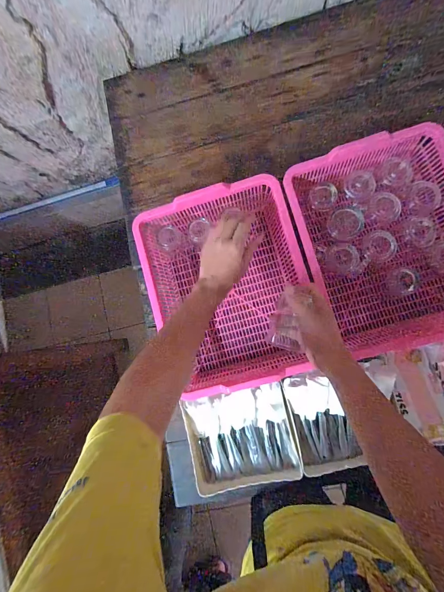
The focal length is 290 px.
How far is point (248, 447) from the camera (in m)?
0.570
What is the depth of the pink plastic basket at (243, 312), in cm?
60.3
